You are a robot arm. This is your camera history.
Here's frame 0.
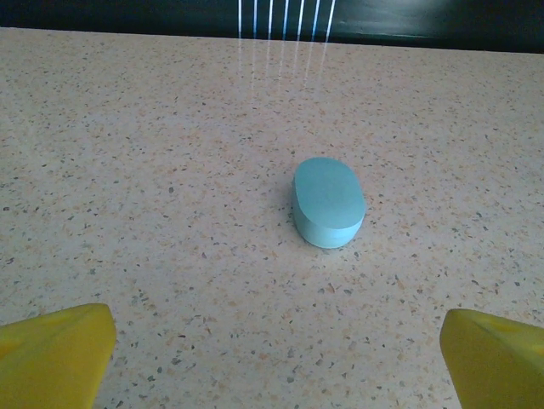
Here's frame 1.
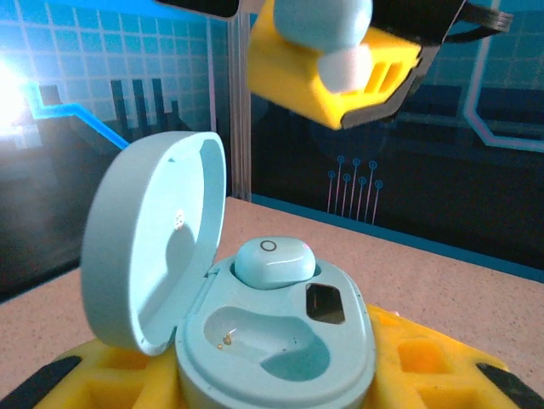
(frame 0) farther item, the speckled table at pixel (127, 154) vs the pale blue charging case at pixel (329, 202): The speckled table
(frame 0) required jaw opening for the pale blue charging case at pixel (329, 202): 0.042 meters
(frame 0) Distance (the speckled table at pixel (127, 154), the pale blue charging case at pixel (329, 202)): 0.152 meters
